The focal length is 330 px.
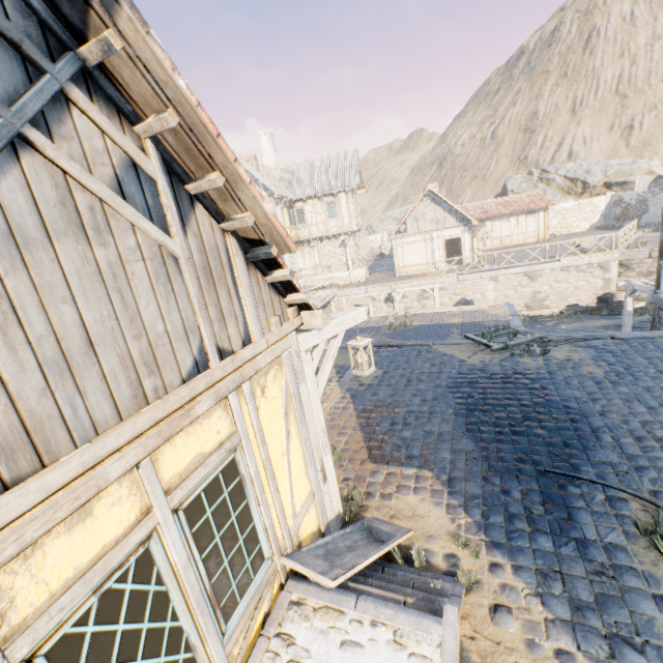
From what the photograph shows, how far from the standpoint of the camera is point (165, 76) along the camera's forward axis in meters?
1.93

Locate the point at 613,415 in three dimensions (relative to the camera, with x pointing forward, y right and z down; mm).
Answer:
(5973, 5086, 1521)

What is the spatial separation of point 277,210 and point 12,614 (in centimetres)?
2364

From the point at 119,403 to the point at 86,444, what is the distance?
0.27 metres

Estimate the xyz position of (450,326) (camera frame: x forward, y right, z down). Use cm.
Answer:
(1234, 442, -17)

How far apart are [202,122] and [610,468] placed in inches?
259

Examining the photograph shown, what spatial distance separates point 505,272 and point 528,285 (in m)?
1.73

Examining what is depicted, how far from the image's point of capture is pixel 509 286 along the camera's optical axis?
2138cm

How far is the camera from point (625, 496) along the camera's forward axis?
440cm

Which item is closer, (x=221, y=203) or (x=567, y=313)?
(x=221, y=203)

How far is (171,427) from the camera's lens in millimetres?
2203

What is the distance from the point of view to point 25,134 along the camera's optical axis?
5.20ft

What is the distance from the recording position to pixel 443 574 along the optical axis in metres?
3.86

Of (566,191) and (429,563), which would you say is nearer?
(429,563)

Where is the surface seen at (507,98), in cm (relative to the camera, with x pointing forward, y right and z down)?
(7431, 3936, -5213)

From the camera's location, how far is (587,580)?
11.6ft

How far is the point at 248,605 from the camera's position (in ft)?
9.34

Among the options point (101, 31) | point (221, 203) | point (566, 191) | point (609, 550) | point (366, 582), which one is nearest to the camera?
point (101, 31)

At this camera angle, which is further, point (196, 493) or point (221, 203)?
point (221, 203)

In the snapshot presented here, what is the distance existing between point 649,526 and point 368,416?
4.54 metres

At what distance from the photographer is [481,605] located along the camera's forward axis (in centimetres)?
349

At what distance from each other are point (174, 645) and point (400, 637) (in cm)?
174

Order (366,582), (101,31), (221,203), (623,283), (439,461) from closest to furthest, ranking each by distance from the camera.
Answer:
(101,31) → (221,203) → (366,582) → (439,461) → (623,283)
